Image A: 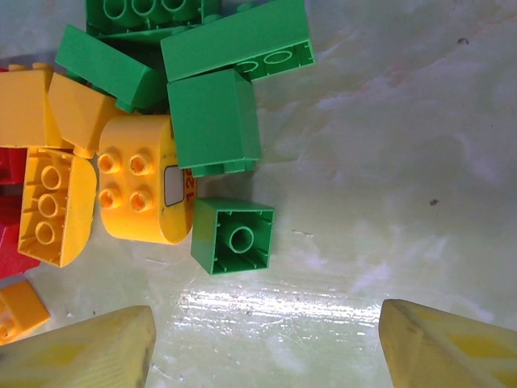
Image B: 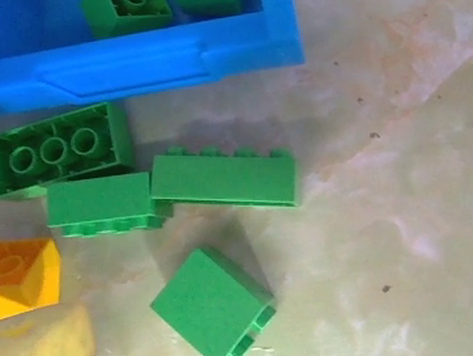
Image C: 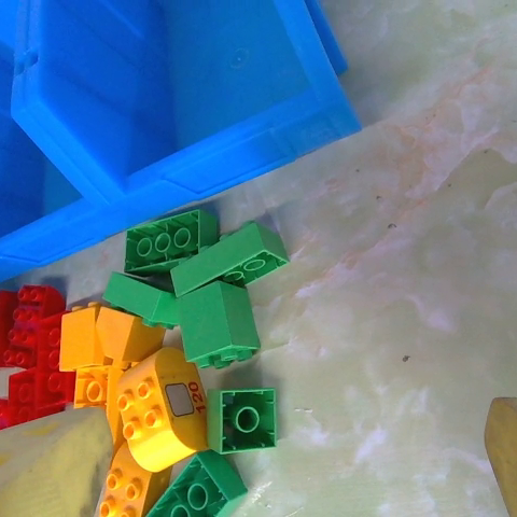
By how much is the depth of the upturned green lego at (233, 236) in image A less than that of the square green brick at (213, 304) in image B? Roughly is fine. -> 5 centimetres
